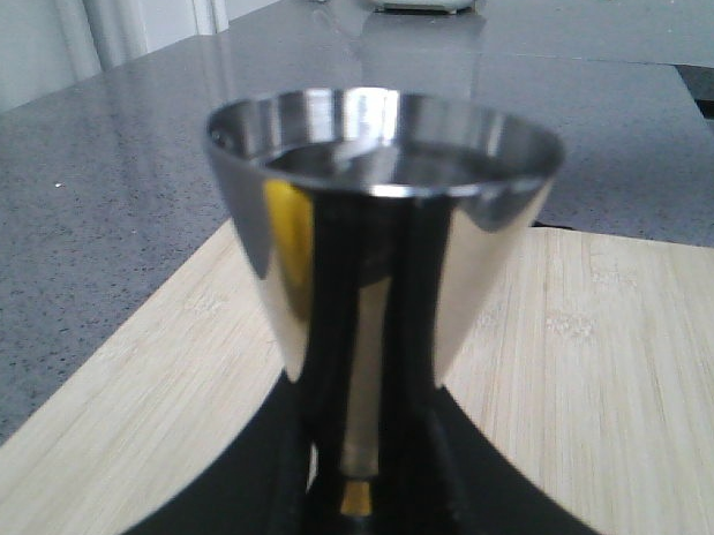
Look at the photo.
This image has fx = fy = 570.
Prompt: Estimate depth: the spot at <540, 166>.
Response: 7.1 cm.

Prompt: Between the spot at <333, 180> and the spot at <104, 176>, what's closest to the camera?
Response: The spot at <333, 180>.

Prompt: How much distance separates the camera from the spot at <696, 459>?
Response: 19.3 cm.

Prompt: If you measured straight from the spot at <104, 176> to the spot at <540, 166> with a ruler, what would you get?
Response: 41.0 cm.

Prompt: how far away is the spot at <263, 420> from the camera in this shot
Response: 8.6 cm.

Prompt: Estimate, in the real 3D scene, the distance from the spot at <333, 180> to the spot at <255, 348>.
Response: 16.8 cm.

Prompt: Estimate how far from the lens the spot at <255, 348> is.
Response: 24.0 cm.

